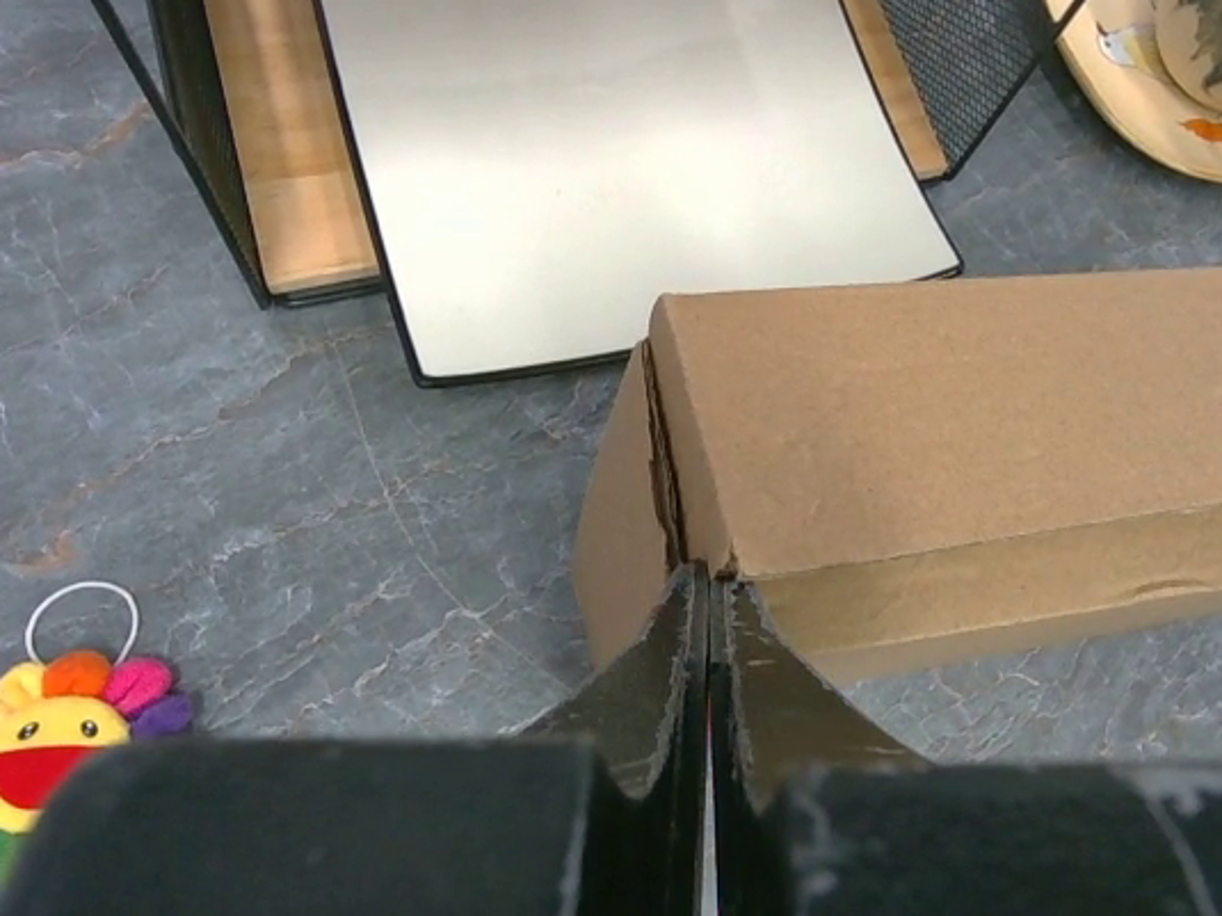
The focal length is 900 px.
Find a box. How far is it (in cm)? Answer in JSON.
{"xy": [969, 469], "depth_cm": 15.5}
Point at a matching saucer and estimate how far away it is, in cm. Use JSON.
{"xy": [1111, 53], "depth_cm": 44.9}
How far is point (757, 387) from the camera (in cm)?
15.5
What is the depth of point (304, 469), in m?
0.317
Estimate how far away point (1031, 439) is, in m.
0.161
